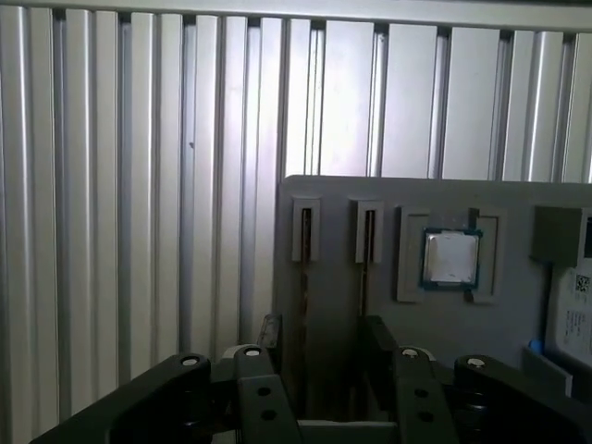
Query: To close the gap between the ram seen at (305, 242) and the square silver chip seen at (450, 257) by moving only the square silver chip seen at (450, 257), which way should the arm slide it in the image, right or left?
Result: left
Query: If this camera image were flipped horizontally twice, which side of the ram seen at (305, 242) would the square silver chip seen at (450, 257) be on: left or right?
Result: right
